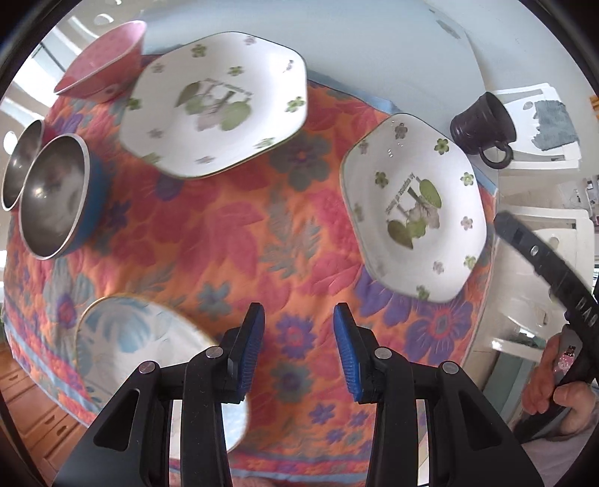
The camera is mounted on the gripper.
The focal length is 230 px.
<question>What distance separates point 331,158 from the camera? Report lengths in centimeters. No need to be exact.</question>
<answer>19 centimeters</answer>
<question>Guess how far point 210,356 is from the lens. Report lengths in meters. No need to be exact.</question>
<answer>0.07 meters</answer>
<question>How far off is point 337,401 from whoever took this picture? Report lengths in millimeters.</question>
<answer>182 millimeters</answer>
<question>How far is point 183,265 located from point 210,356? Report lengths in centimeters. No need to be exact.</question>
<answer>11 centimeters</answer>
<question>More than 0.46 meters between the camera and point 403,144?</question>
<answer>no</answer>
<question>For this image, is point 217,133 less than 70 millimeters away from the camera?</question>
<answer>no</answer>
